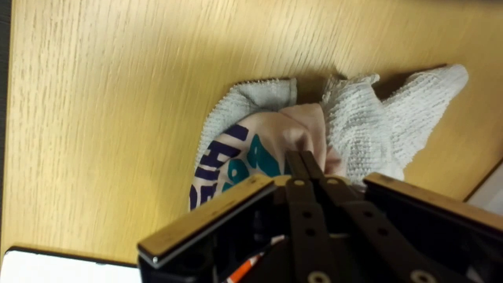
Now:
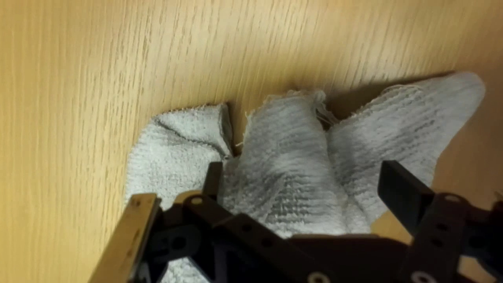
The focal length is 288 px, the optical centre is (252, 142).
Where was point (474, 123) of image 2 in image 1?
[452, 100]
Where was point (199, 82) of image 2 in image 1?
[273, 60]
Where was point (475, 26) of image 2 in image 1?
[461, 34]
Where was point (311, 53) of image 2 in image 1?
[359, 43]
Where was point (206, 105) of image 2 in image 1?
[279, 79]
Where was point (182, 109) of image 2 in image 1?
[258, 81]
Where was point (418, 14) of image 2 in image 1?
[430, 22]
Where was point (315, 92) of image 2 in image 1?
[360, 73]
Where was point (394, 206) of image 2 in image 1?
on the gripper
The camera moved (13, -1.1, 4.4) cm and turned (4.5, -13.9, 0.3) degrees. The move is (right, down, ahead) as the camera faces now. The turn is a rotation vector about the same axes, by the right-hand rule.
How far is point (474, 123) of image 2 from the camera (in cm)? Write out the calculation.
Same point in image 1: (452, 100)
Lens distortion: small
Without the rotation = (452, 100) rotated by (-4.5, 13.9, -0.3) degrees = (576, 114)
Parallax in x = 576 - 474 = 102 px
Pixels from centre = 576 - 252 = 324 px
Depth = (focal length × move right - pixels from centre × move ahead) / parallax = (288 × 13 - 324 × 4.4) / 102 = (3744 - 1425.6) / 102 = 2318.4 / 102 = 22.7 cm
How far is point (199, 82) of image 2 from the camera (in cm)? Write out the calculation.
Same point in image 1: (273, 60)
Lens distortion: small
Without the rotation = (273, 60) rotated by (-4.5, 13.9, -0.3) degrees = (344, 80)
Parallax in x = 344 - 199 = 145 px
Pixels from centre = 344 - 252 = 92 px
Depth = (focal length × move right - pixels from centre × move ahead) / parallax = (288 × 13 - 92 × 4.4) / 145 = (3744 - 404.8) / 145 = 3339.2 / 145 = 23.0 cm
